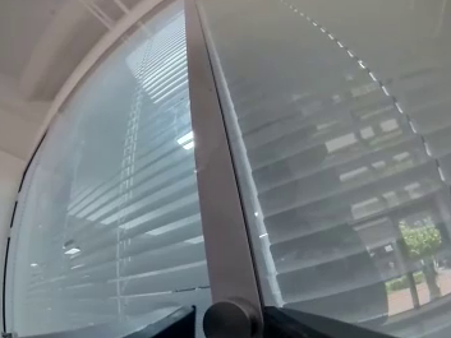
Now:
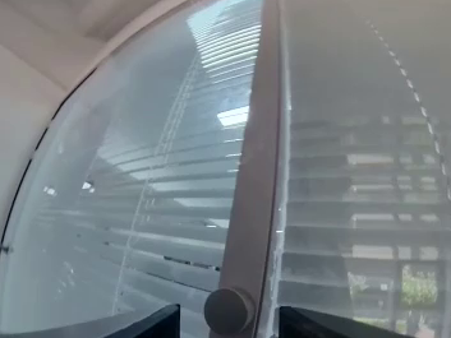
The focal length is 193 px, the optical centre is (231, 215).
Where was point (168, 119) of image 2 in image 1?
[123, 156]
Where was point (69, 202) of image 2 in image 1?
[54, 269]
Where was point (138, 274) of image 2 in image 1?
[137, 318]
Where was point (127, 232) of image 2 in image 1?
[113, 280]
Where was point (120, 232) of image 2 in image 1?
[108, 283]
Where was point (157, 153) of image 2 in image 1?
[122, 192]
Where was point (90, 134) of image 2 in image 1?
[57, 195]
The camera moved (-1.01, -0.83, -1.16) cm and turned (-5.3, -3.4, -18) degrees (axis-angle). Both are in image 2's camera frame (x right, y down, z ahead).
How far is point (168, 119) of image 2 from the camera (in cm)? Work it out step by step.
Same point in image 1: (123, 156)
Lens distortion: too large to triangulate
Depth by eye ≈ 27.4 cm
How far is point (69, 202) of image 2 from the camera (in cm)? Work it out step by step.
Same point in image 1: (54, 269)
Lens distortion: too large to triangulate
Depth by eye ≈ 36.7 cm
